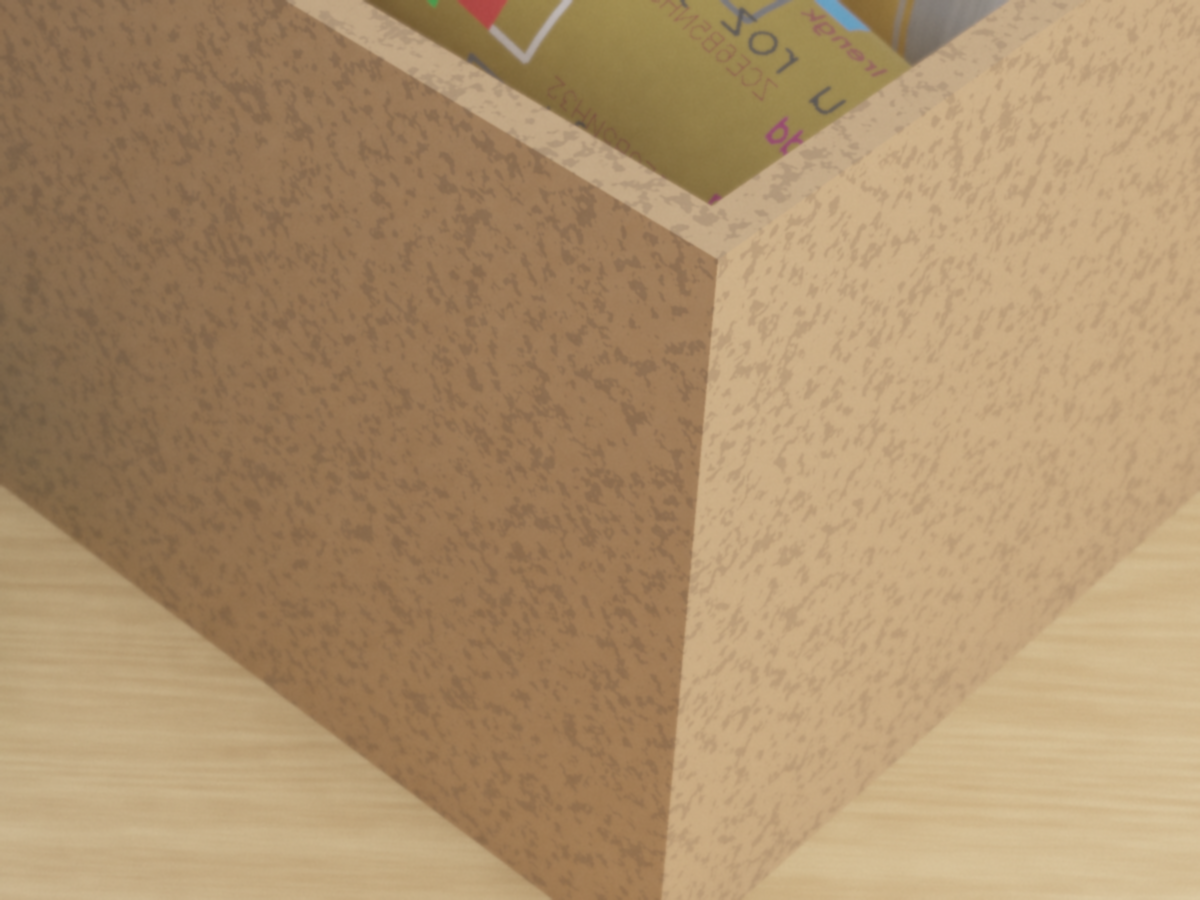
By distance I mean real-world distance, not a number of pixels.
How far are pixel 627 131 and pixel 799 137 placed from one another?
1.31 inches

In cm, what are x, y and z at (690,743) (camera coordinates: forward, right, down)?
(51.8, 1.5, 5.0)

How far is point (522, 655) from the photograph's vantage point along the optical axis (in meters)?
0.533

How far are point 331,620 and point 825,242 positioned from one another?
0.152 metres

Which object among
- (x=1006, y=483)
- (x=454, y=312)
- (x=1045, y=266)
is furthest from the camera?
(x=1006, y=483)

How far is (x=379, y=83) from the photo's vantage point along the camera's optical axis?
47.6cm

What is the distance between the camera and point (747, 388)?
1.535 feet

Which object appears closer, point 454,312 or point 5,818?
point 454,312

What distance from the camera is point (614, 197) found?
450 millimetres

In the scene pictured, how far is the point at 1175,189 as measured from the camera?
0.560 m

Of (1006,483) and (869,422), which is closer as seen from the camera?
(869,422)

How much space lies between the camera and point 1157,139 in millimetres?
542

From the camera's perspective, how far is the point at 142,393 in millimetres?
579

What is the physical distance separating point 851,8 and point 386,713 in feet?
0.627

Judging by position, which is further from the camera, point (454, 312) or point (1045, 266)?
point (1045, 266)

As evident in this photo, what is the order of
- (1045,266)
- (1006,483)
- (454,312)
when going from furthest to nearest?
(1006,483) > (1045,266) > (454,312)

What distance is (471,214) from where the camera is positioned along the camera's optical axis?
47.7 cm

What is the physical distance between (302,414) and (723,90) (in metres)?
0.098

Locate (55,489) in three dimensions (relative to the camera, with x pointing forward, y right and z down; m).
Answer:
(0.625, -0.111, 0.008)

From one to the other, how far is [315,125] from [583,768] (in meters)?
0.124

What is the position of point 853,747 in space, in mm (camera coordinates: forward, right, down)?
(576, 48, 56)

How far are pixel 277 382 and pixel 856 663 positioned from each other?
11.6 centimetres

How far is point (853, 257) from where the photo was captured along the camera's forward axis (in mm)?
473
